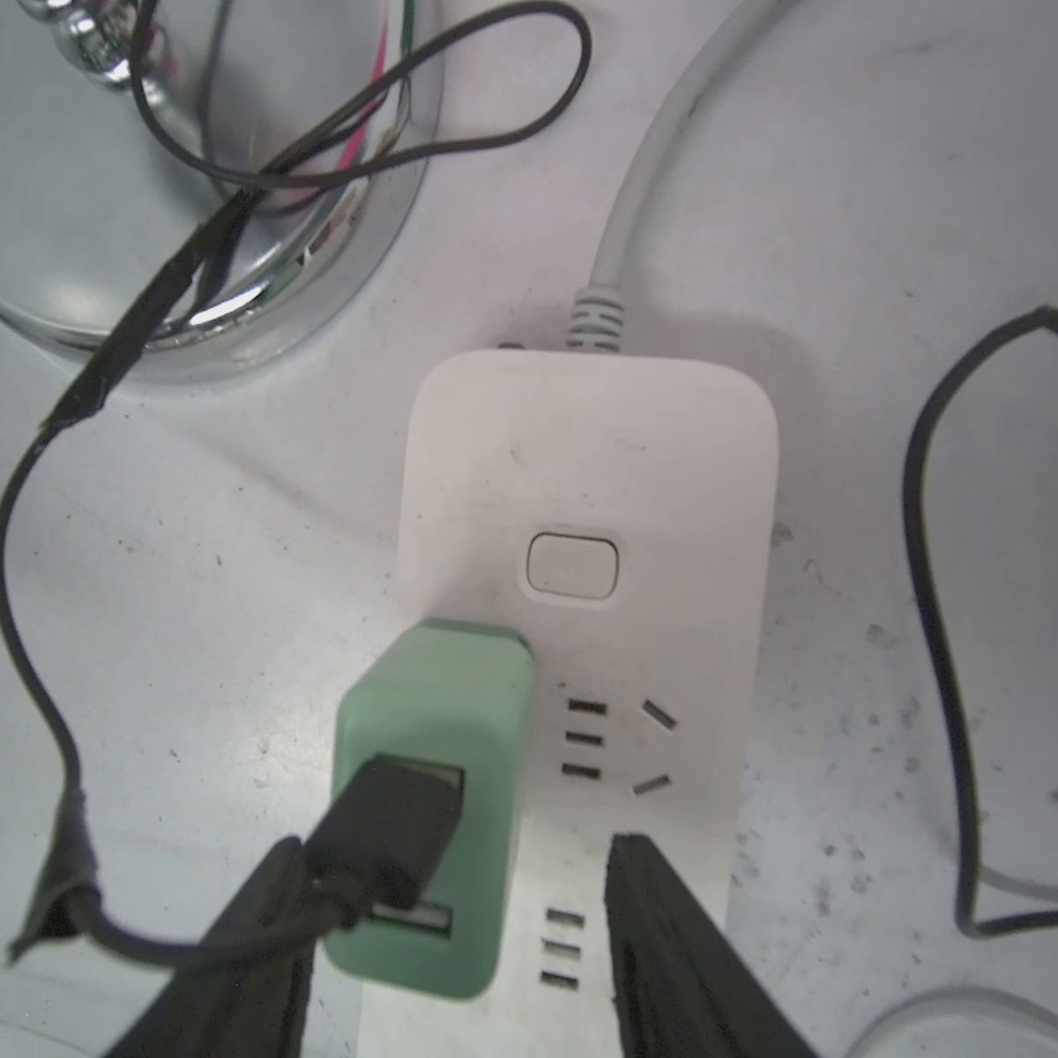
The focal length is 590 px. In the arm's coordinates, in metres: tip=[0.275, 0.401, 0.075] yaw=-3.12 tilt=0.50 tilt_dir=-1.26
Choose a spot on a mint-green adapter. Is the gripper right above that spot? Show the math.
Mint-green adapter: at (428, 697)
Going straight down, the gripper lands at: (475, 868)
Error right in the picture: about -0.004 m
Error up in the picture: about 0.028 m
Picture right, in the arm's axes = (cos(yaw), sin(yaw)) = (cos(-3.12), sin(-3.12)) = (-1.000, -0.022)
Picture up, in the arm's axes = (-sin(yaw), cos(yaw)) = (0.022, -1.000)
Move = error right * picture right + error up * picture up = -0.004 * (-1.000, -0.022) + 0.028 * (0.022, -1.000) = (0.005, -0.028) m
Goal = tip + move = (0.275, 0.401) + (0.005, -0.028) = (0.280, 0.373) m
Length of the move = sqrt(0.005^2 + (-0.028)^2) = 0.028 m
Lined up (within 0.02 m)? 0.028 >= 0.02, so no
